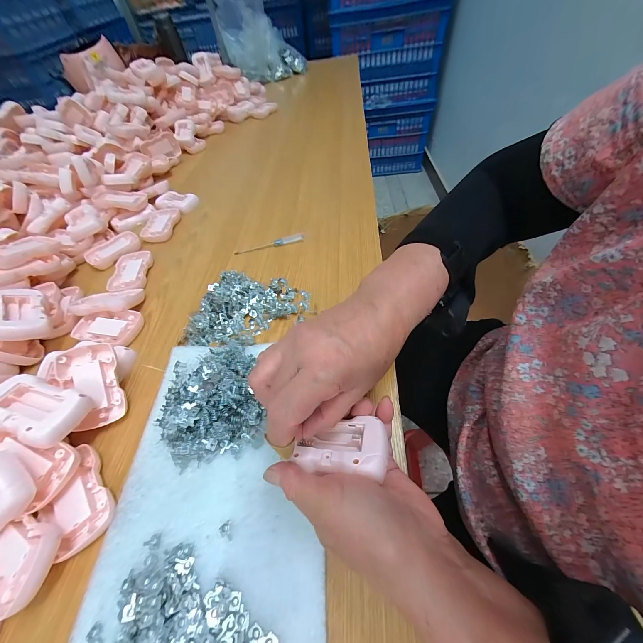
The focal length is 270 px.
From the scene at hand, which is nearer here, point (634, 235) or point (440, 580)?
point (440, 580)

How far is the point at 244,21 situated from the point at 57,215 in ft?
3.38

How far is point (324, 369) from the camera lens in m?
0.18

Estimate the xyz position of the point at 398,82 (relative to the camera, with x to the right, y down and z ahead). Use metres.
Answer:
(0.425, -1.321, 1.508)

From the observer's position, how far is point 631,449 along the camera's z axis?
168mm

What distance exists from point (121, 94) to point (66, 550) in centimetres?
95.6

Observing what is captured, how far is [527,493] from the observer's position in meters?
0.23

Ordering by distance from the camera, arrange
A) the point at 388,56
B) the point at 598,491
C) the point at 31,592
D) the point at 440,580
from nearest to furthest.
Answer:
the point at 440,580 → the point at 598,491 → the point at 31,592 → the point at 388,56

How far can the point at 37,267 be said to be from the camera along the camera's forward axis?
1.364 feet

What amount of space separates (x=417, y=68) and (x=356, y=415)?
194.8cm

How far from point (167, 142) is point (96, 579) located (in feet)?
2.75

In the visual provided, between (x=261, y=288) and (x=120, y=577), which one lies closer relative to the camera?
(x=120, y=577)

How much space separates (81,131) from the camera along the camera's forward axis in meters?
0.64

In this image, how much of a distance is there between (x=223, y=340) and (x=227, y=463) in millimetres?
150

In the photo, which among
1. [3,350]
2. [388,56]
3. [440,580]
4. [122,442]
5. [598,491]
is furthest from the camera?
[388,56]

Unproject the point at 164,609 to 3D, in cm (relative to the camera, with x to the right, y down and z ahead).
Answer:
(-11.5, 21.1, 20.1)

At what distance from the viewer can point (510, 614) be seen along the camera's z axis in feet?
0.51

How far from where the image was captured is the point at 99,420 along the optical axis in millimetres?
296

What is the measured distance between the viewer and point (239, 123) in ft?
2.88

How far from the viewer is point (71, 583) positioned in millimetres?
223

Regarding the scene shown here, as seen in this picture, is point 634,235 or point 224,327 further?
point 224,327

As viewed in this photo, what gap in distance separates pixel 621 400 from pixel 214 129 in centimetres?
105.9

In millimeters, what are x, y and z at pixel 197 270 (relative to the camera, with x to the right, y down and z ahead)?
(-204, -84, 450)
